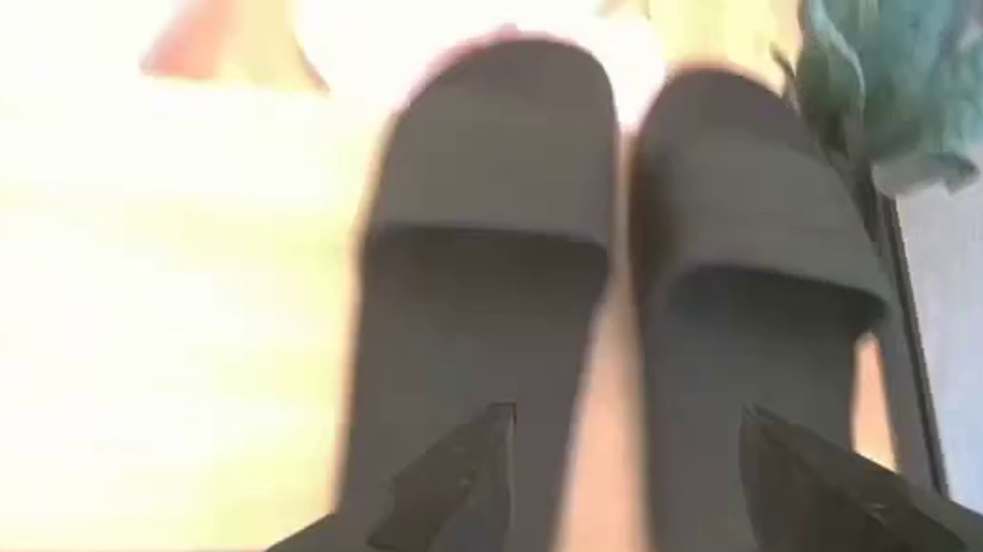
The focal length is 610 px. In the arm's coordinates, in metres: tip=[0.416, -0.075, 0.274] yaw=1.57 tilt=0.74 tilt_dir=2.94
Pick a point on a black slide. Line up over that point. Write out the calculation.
Black slide: pixel (755, 261)
Spot straight below the gripper: (553, 500)
Offset right in the picture ≈ 0.064 m
Offset up in the picture ≈ 0.077 m
Picture right, in the arm's axes = (cos(yaw), sin(yaw)) = (cos(1.57), sin(1.57)) = (0.001, 1.000)
Picture up, in the arm's axes = (-sin(yaw), cos(yaw)) = (-1.000, 0.001)
Move = offset right × picture right + offset up × picture up = 0.064 × (0.001, 1.000) + 0.077 × (-1.000, 0.001) = (-0.077, 0.064) m
New position = tip + move = (0.416, -0.075) + (-0.077, 0.064) = (0.339, -0.011) m
Distance to move = √((-0.077)² + 0.064²) = 0.100 m
Lined up before the move (within 0.02 m)? 0.100 ≥ 0.02, so no
